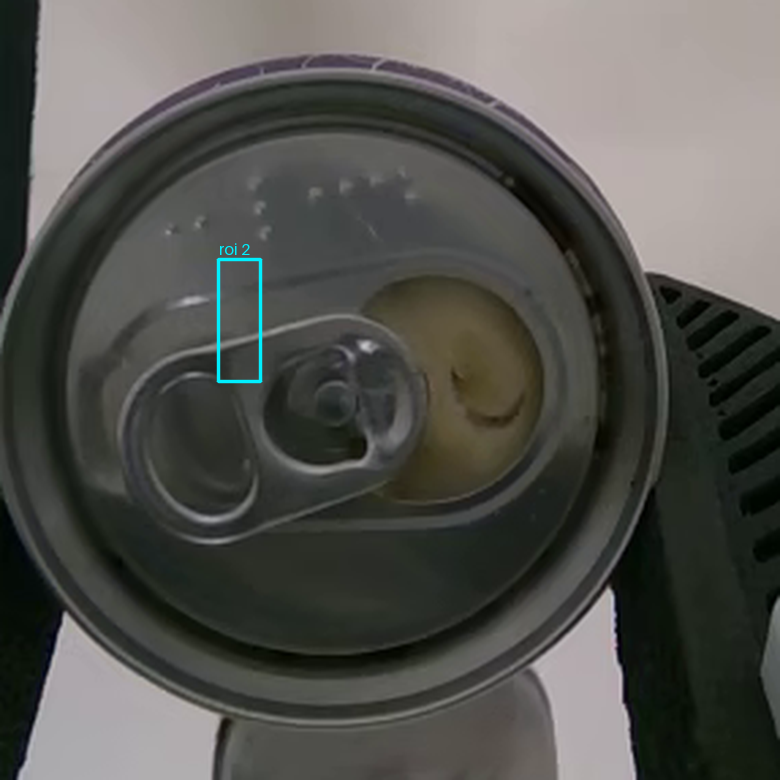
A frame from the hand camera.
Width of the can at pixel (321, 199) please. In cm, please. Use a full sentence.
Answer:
The estimated width of the can at pixel (321, 199) is 5.4 cm.
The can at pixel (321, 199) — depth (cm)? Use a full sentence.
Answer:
The scene depth at the can at pixel (321, 199) is 8.9 cm.
